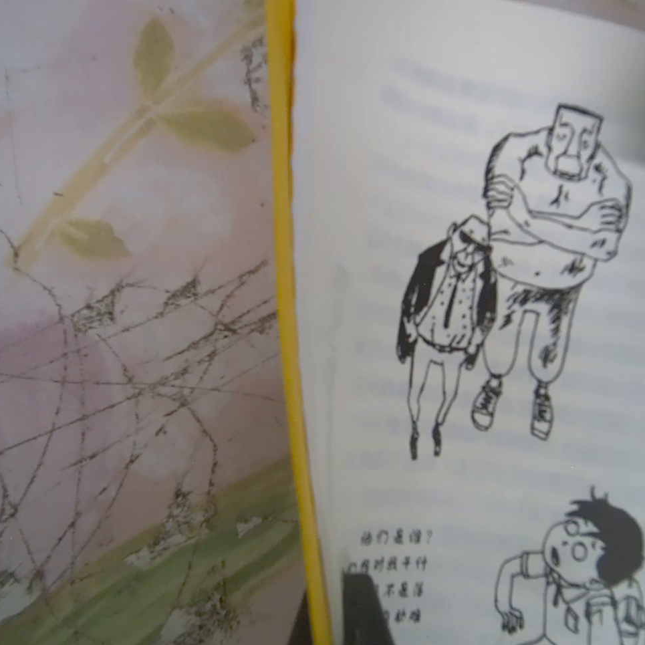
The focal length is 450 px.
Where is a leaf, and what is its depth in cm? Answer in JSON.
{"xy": [156, 52], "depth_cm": 14.5}
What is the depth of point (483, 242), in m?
0.128
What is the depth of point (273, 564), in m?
0.133
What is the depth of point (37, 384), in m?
0.130
